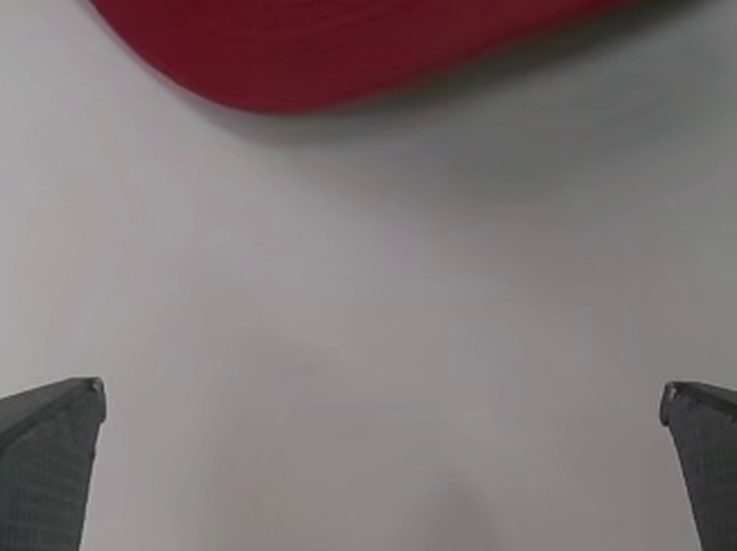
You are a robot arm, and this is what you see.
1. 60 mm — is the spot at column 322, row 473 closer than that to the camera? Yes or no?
no
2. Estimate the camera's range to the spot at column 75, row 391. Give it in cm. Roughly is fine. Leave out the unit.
9
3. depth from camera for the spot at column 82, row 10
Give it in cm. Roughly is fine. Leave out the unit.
20
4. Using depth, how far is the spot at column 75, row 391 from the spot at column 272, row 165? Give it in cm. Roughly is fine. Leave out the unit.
9
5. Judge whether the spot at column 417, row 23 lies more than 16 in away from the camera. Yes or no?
no
